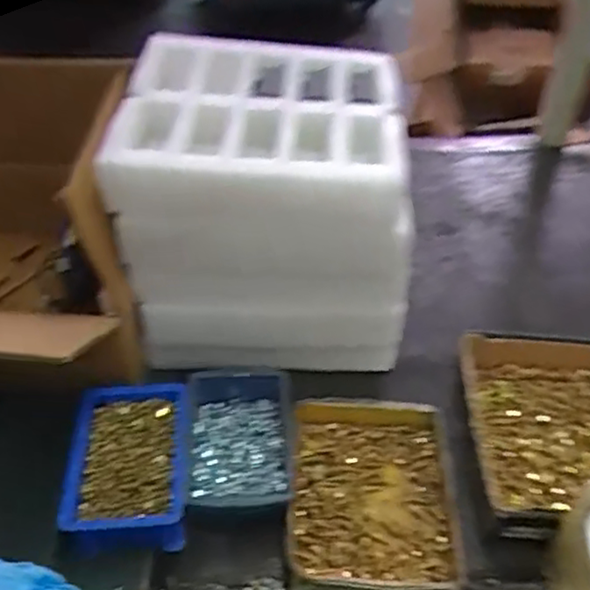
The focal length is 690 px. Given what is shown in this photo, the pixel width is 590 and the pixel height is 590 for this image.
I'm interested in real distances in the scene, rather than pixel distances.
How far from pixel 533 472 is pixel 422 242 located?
1.220 ft

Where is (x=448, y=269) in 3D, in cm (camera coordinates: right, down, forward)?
(19.8, -3.3, 88.4)

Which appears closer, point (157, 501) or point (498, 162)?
point (157, 501)

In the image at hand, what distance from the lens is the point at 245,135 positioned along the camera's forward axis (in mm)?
678

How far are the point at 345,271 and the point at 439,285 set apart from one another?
29.1cm

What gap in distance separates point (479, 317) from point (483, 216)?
0.198 metres

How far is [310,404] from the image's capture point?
25.69 inches

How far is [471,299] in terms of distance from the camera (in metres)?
0.870

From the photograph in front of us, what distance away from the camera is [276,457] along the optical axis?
623 millimetres

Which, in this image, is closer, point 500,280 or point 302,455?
point 302,455

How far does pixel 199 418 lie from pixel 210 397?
0.93 inches

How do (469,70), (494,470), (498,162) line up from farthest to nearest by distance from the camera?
(469,70), (498,162), (494,470)

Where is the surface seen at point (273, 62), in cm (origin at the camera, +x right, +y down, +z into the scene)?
(-2.3, -24.8, 73.5)

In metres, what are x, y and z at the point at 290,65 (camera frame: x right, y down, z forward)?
(-0.005, -0.246, 0.737)

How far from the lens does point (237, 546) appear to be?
0.583 m

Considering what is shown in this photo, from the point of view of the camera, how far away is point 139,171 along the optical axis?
547mm

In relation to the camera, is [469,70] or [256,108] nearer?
[256,108]

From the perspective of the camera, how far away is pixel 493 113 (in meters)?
1.803

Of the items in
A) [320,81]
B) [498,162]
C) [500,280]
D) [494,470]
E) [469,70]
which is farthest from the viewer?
[469,70]

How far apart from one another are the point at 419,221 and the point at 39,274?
0.495m

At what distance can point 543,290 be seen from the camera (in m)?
0.877

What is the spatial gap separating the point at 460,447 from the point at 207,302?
287mm

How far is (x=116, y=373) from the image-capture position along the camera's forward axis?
648mm
